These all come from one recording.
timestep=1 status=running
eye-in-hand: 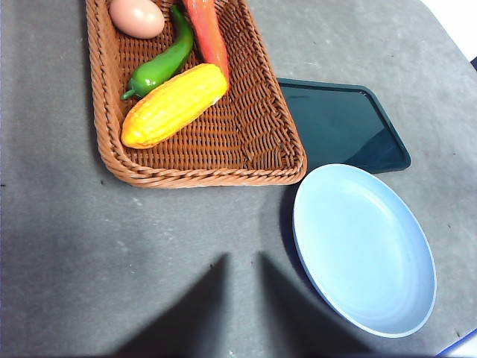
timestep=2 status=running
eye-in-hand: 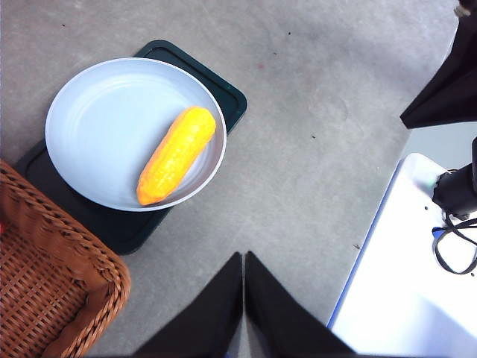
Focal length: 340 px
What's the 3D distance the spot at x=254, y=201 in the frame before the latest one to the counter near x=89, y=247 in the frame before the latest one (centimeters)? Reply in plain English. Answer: Roughly 17.3 centimetres.
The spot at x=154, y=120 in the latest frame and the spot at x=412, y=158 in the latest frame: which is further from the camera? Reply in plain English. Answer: I think the spot at x=412, y=158 in the latest frame.
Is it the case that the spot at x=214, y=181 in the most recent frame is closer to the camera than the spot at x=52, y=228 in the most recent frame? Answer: no
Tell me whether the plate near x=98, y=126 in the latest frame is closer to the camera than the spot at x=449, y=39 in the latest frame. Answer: yes
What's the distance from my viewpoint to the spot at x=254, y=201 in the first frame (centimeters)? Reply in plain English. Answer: 37.7 centimetres or so.
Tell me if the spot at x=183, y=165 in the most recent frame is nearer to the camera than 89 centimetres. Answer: yes
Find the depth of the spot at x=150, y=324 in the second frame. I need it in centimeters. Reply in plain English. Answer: Depth: 35.8 centimetres.
